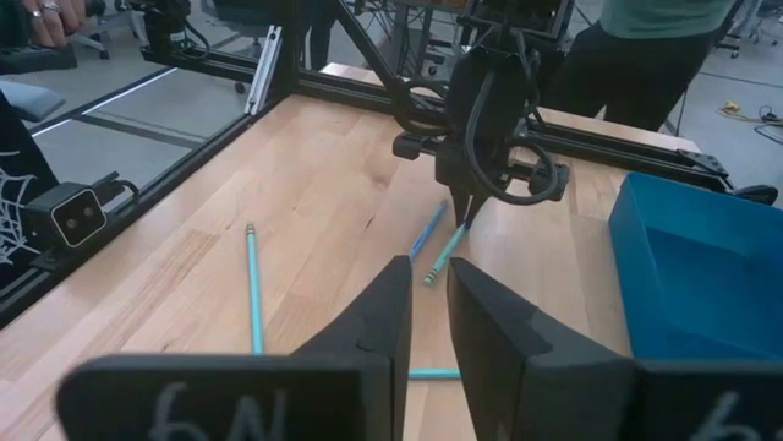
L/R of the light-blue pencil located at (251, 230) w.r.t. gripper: Left.
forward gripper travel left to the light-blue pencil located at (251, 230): 11.4 inches.
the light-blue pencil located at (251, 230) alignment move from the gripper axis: Left 6.3 inches / down 4.1 inches.
